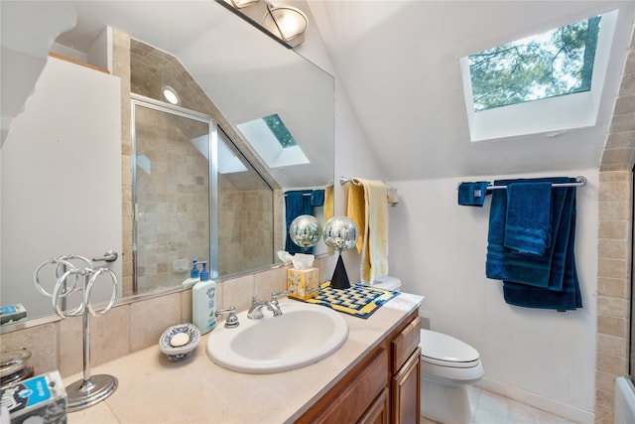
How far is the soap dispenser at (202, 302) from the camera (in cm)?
89.4
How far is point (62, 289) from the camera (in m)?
0.62
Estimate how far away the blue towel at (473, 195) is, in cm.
177.6
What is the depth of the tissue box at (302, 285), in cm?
125.5
